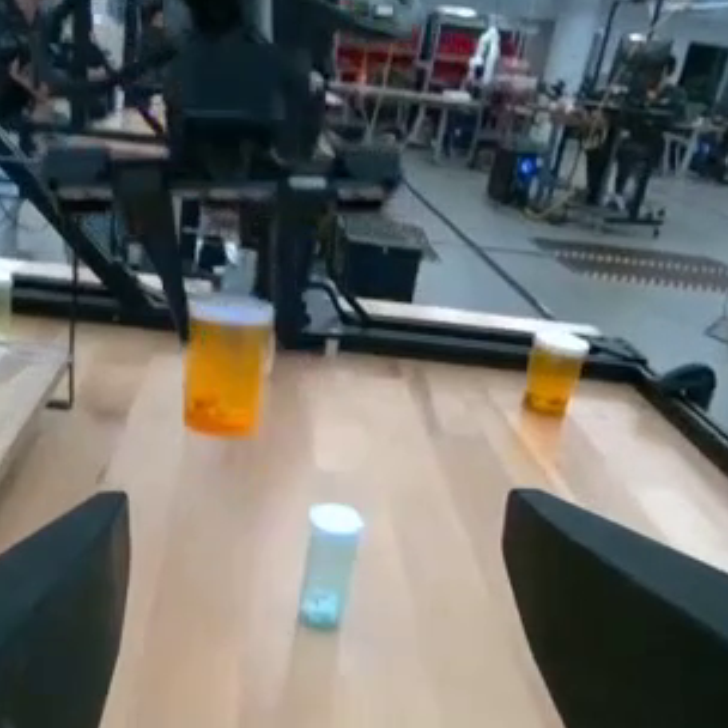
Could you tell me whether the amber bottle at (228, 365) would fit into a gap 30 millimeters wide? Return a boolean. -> false
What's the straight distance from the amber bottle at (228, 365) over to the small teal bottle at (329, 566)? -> 113 millimeters
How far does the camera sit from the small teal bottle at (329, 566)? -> 387 millimeters
